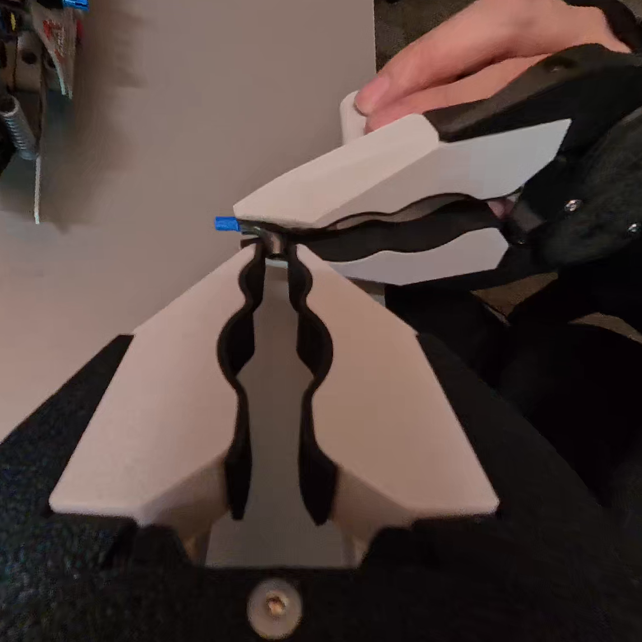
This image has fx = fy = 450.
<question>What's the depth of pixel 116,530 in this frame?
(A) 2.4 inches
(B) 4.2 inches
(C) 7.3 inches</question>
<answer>(A) 2.4 inches</answer>
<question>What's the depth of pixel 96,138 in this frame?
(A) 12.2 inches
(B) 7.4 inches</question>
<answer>(B) 7.4 inches</answer>
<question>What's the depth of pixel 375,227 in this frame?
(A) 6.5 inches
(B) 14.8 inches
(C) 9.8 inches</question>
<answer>(A) 6.5 inches</answer>
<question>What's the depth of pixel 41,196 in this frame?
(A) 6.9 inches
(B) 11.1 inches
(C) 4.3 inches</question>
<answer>(A) 6.9 inches</answer>
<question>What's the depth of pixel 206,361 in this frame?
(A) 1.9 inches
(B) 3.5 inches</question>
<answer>(B) 3.5 inches</answer>
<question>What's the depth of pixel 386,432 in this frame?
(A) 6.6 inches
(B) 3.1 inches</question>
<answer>(B) 3.1 inches</answer>
